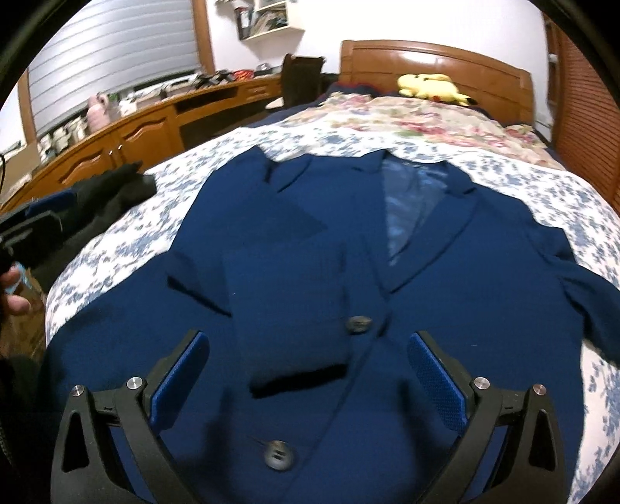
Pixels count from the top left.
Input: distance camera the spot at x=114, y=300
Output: 183 millimeters
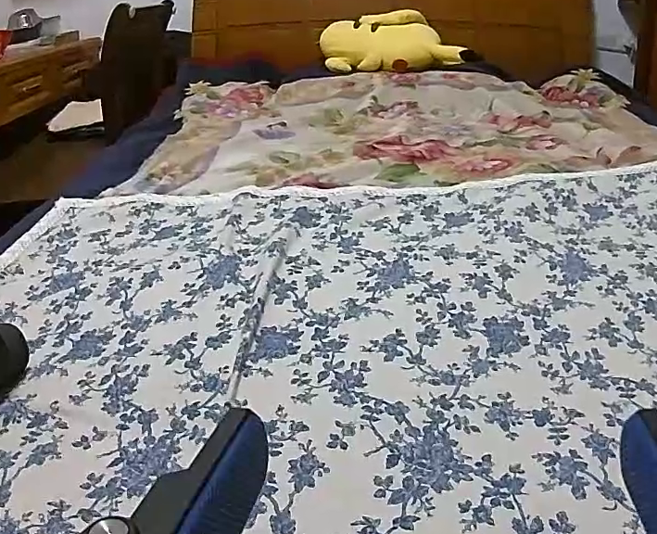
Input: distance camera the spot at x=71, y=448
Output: 403 millimeters
